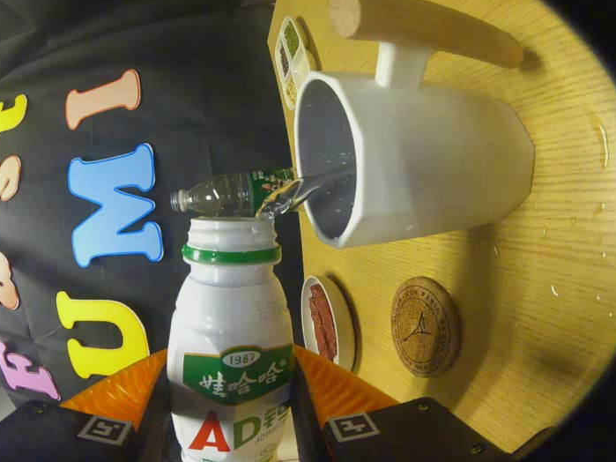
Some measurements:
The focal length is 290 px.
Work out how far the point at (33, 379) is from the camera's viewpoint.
~550 millimetres

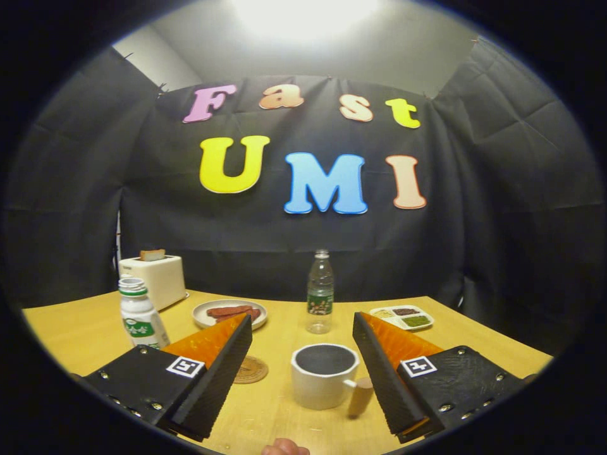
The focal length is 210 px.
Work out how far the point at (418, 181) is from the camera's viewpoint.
~837 millimetres

